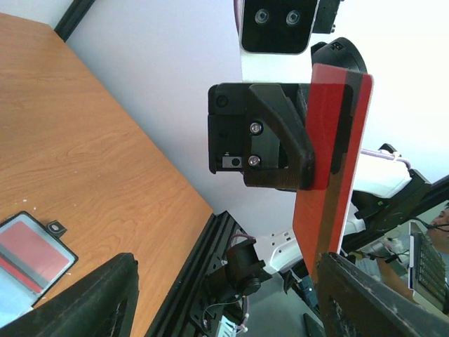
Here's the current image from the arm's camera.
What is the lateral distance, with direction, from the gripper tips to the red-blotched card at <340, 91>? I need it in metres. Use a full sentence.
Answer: Centering the tool tip on the red-blotched card at <340, 91> calls for a sideways translation of 0.038 m right.
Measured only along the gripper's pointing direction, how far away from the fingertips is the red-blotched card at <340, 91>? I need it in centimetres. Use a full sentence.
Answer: Measured along the approach axis, the fingertips are short of the red-blotched card at <340, 91> by 2.2 cm.
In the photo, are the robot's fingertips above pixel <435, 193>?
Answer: No.
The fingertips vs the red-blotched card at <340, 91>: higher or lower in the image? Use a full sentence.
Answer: In the image, the fingertips appear lower than the red-blotched card at <340, 91>.
